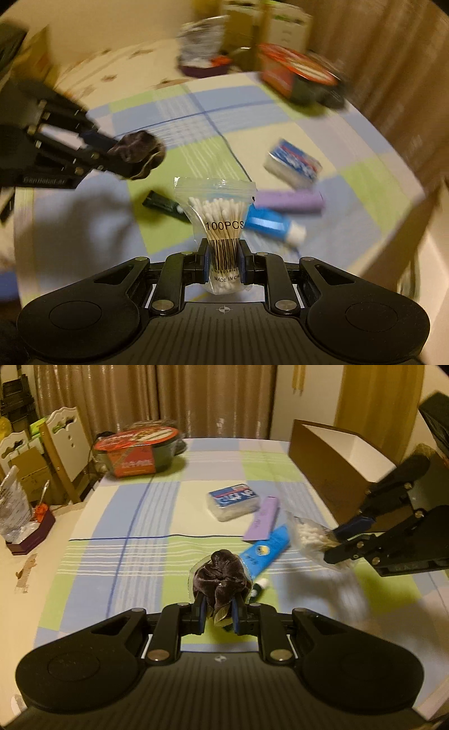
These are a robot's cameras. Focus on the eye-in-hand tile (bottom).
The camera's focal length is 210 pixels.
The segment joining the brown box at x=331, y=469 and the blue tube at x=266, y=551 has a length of 0.234 m.
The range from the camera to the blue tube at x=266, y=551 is 0.296 m.
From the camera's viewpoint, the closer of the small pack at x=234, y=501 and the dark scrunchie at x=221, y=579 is the dark scrunchie.
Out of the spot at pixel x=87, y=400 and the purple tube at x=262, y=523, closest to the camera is the purple tube at x=262, y=523.
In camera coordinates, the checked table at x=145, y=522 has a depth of 0.350 m.
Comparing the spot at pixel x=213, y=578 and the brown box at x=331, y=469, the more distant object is the brown box at x=331, y=469.
